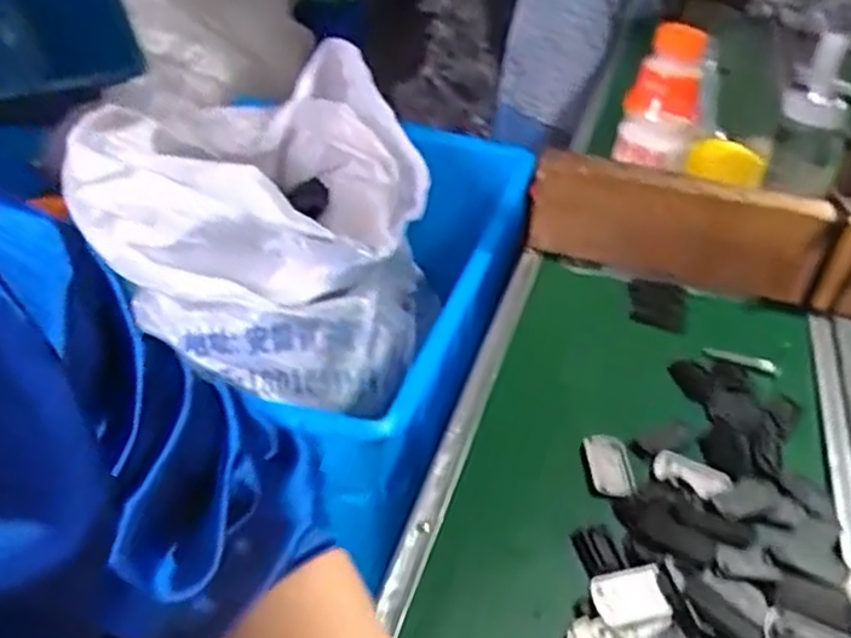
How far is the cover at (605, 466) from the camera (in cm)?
53.6
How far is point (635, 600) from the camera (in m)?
0.447
